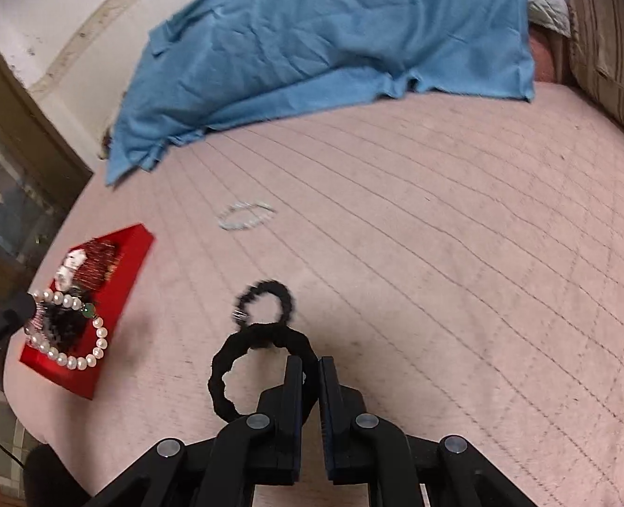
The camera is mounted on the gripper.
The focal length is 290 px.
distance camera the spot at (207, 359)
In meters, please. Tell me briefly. Somewhere near 0.217 metres.
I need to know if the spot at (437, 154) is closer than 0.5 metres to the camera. Yes
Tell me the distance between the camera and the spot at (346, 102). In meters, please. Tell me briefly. Close to 0.436 metres.
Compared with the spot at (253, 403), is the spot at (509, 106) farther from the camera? Yes
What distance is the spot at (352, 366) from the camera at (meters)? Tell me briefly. Somewhere near 0.182 metres.
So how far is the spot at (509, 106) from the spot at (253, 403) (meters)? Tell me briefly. 0.502 metres
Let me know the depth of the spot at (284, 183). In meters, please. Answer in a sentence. That's 0.339 metres.
